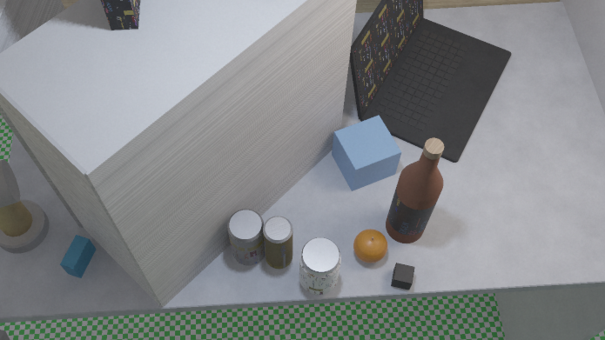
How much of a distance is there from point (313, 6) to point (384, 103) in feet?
1.740

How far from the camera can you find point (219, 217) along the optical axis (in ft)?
3.678

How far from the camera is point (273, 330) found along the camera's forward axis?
208.9cm

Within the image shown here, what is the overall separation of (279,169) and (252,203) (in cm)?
8.2

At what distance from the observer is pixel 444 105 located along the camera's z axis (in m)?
1.404

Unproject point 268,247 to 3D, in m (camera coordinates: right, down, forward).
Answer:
(-0.061, 0.139, 1.140)

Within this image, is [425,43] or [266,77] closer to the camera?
[266,77]

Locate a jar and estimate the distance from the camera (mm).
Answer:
(319,265), 1105 mm

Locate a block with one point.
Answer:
(402, 276)

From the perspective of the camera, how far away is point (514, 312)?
2.006 metres

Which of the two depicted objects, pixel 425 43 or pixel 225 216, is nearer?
pixel 225 216

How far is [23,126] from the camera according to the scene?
2.783 feet

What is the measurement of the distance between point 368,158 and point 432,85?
296 mm

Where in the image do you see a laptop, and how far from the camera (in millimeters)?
(421, 70), 1450 millimeters

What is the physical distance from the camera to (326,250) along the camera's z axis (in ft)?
3.672

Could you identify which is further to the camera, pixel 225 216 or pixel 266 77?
pixel 225 216

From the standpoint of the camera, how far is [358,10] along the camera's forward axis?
1.605 metres

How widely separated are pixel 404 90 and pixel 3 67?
2.841ft

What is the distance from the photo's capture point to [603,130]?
139.2 cm

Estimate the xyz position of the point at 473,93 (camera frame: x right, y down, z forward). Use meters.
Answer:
(0.378, -0.169, 1.422)

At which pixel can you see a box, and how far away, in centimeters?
[366, 152], 125.0 centimeters
